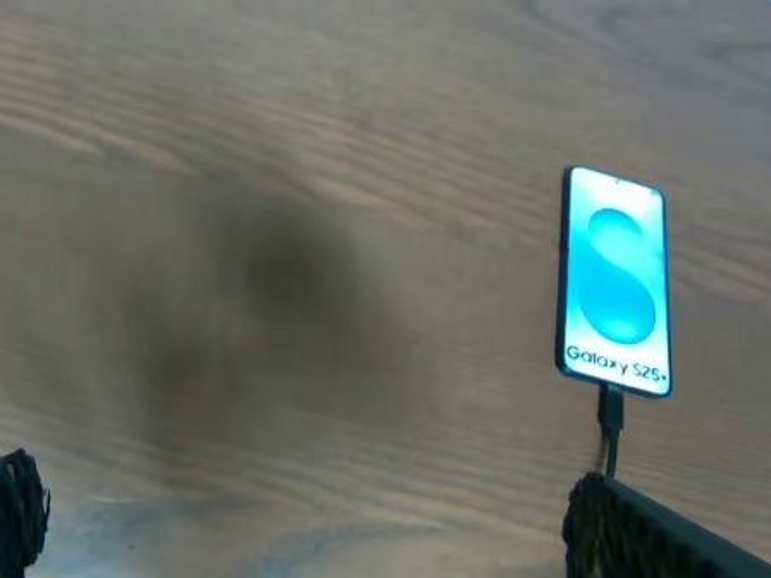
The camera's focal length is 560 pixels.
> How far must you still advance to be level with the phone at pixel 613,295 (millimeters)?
The phone at pixel 613,295: 259 millimeters.
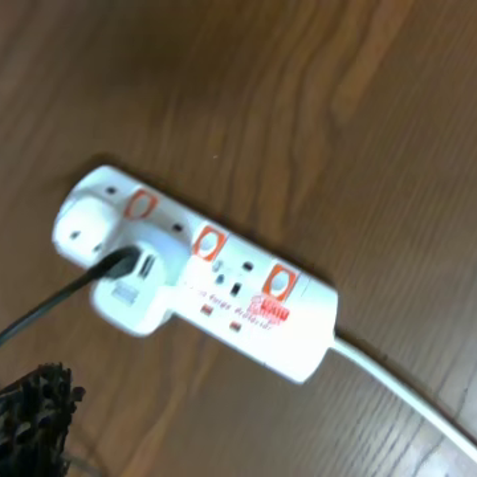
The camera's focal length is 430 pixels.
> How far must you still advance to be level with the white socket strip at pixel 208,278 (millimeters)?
The white socket strip at pixel 208,278: 176 millimeters.
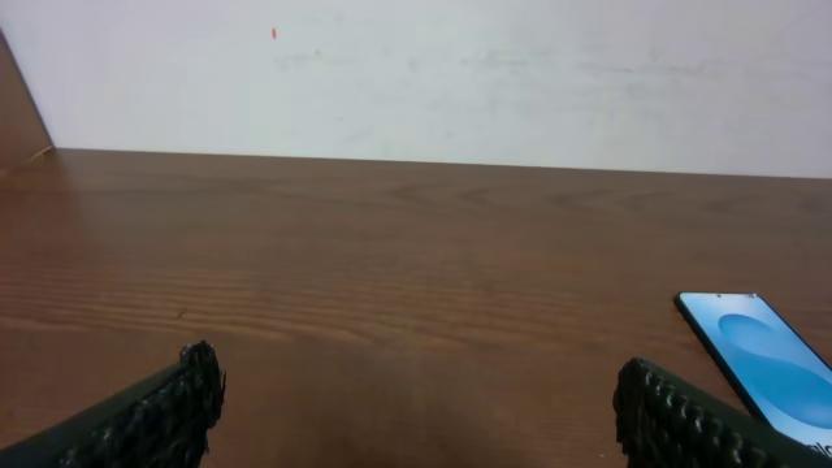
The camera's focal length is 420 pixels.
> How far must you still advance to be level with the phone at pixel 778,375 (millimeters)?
The phone at pixel 778,375: 151 millimeters.
